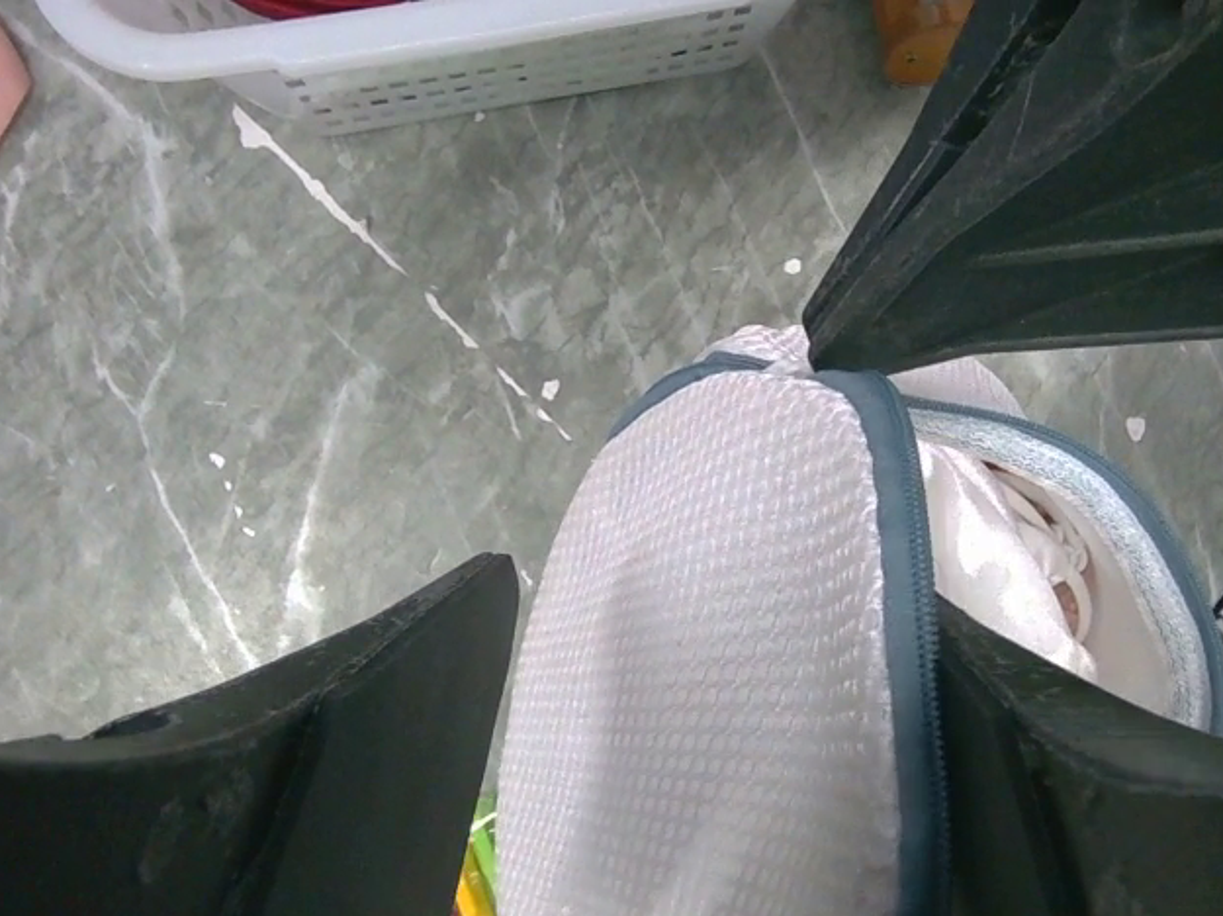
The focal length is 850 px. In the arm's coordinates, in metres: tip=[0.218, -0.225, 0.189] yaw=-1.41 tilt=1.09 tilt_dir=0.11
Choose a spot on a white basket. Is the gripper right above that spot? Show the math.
White basket: pixel (478, 47)
Going straight down, the gripper lands at: (666, 612)
Offset right in the image ≈ -0.061 m
Offset up in the image ≈ 0.161 m
Image right, in the arm's axes = (cos(yaw), sin(yaw)) = (cos(-1.41), sin(-1.41)) = (0.160, -0.987)
Image up, in the arm's axes = (-sin(yaw), cos(yaw)) = (0.987, 0.160)
Move = offset right × image right + offset up × image up = -0.061 × (0.160, -0.987) + 0.161 × (0.987, 0.160) = (0.149, 0.086) m
Target = tip + move = (0.218, -0.225) + (0.149, 0.086) = (0.367, -0.139) m
Length of the move = √(0.149² + 0.086²) = 0.172 m
Lined up (within 0.02 m)? 0.172 ≥ 0.02, so no
